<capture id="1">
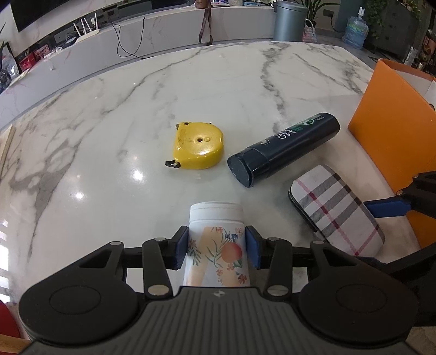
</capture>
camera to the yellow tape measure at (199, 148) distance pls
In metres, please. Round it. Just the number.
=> 0.19
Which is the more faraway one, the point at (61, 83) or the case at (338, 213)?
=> point at (61, 83)
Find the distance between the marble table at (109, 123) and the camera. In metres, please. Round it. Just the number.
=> 0.24
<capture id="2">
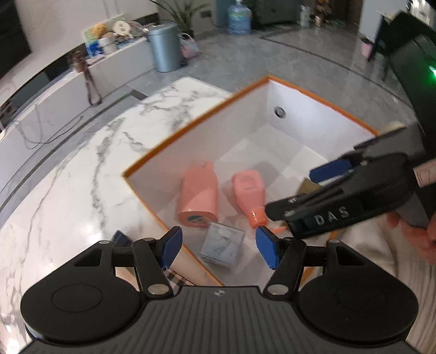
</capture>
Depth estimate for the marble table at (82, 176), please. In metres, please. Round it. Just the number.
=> 0.36
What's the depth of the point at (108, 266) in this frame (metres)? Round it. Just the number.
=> 0.07
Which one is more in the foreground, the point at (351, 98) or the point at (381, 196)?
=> point at (381, 196)
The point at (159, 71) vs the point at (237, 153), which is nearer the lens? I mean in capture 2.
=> point at (237, 153)
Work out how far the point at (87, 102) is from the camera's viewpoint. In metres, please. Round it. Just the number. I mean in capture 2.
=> 1.23
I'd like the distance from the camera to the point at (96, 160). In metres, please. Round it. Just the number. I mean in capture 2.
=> 0.38
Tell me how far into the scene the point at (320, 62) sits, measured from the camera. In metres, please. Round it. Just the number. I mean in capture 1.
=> 0.35
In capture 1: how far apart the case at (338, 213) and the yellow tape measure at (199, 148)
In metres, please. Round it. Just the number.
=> 0.14
